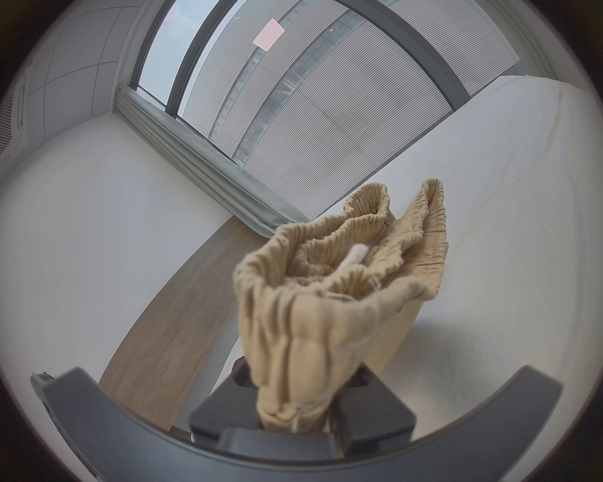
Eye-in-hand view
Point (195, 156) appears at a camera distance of 39.0 inches.
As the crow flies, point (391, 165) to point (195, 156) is 50.8 inches.
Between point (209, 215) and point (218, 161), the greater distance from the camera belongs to point (209, 215).
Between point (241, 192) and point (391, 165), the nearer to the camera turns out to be point (391, 165).
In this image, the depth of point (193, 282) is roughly 31.8 inches.
